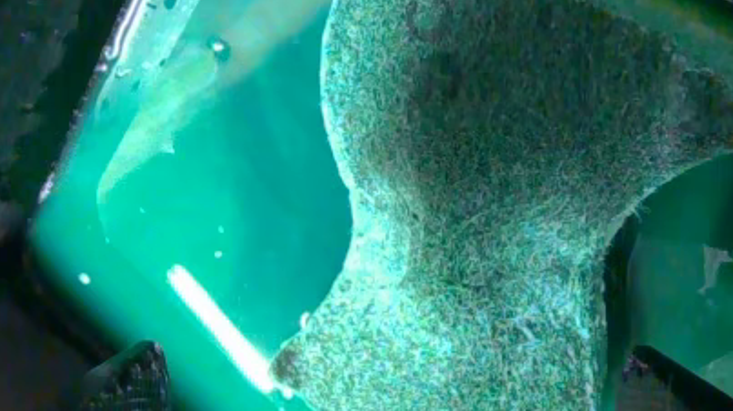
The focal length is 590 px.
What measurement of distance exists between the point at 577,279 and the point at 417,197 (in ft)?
0.110

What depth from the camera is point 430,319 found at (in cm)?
11.6

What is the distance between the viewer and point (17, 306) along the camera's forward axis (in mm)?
215

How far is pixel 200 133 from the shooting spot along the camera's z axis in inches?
6.20

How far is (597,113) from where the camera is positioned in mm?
86

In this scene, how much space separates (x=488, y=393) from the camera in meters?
0.122

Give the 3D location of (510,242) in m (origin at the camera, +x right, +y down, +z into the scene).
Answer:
(0.026, 0.006, 0.104)

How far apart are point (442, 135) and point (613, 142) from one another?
2.7cm

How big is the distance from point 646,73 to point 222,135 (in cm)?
10.7

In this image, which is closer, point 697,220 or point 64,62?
point 697,220

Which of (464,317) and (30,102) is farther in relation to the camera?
(30,102)

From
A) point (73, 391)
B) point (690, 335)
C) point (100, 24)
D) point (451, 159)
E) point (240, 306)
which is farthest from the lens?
point (240, 306)

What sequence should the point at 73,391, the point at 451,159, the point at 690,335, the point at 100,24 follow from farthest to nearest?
the point at 100,24
the point at 690,335
the point at 451,159
the point at 73,391

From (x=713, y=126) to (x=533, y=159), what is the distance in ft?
0.085

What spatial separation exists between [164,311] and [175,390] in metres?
0.035

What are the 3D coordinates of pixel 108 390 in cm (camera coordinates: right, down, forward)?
(-3.4, 2.4, 8.0)

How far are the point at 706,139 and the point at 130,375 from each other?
0.291 feet

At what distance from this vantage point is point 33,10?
13.0cm

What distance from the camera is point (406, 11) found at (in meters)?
0.091

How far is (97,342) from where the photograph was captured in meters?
0.221

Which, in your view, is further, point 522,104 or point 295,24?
point 295,24

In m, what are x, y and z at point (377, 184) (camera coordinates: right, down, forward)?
(0.002, -0.004, 0.113)

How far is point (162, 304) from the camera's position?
19.8 centimetres
